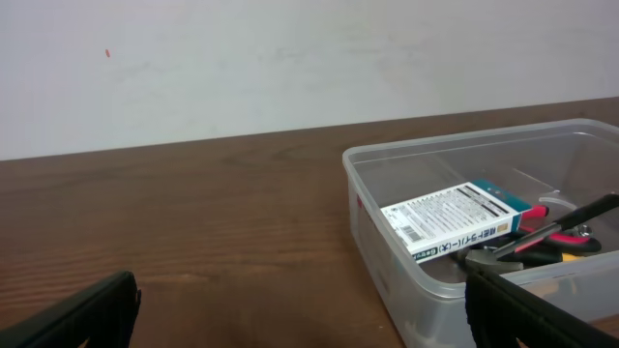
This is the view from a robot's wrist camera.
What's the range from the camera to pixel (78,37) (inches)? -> Approx. 18.4 in
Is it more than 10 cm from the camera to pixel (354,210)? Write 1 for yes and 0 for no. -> 1
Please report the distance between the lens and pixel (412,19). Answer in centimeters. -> Approx. 52.8 cm
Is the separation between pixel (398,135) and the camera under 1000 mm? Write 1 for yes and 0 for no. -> 1
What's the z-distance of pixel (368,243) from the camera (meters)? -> Approx. 0.295 m
